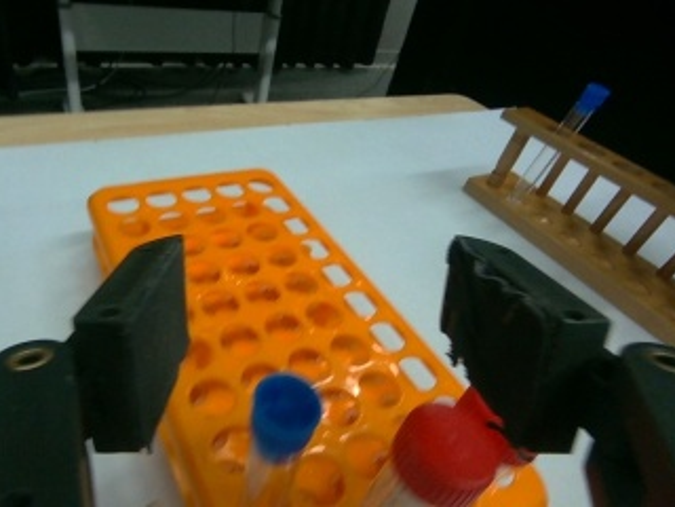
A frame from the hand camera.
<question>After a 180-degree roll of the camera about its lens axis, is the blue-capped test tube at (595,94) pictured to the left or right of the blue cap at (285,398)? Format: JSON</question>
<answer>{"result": "left"}</answer>
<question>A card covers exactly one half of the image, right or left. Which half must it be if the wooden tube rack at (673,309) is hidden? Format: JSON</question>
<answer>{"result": "right"}</answer>
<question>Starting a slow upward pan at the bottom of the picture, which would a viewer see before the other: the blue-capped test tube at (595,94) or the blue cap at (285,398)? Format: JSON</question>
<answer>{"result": "the blue cap"}</answer>
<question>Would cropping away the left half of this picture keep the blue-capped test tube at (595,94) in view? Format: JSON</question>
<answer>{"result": "yes"}</answer>
